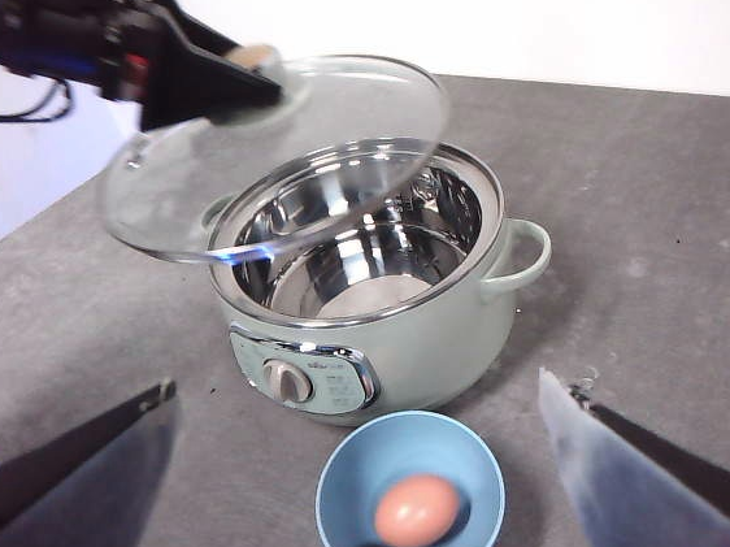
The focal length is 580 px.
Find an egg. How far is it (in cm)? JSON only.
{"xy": [417, 511], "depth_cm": 37.7}
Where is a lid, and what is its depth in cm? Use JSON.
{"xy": [183, 177], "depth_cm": 44.6}
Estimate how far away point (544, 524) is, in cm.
39.7
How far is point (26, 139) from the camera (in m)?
1.328
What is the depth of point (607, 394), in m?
0.459
